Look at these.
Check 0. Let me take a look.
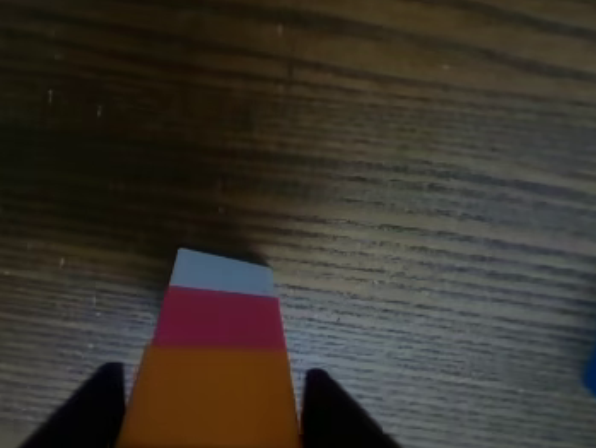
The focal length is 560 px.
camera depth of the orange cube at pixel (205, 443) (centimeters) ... 7.6
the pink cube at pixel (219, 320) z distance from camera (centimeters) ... 10.9
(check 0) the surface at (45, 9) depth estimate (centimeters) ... 12.6
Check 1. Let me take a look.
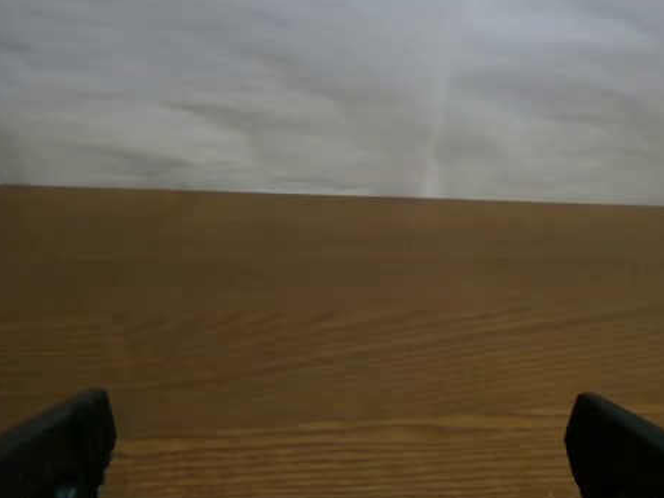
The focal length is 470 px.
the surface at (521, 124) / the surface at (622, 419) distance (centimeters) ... 64.5
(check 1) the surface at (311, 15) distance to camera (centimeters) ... 54.5
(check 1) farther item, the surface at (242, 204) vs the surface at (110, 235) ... surface at (242, 204)
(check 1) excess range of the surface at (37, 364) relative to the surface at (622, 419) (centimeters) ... 25.9
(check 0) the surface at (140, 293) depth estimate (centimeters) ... 15.1
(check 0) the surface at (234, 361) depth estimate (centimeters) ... 9.5
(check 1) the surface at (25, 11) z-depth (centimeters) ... 50.2
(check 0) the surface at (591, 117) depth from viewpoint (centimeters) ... 15.0
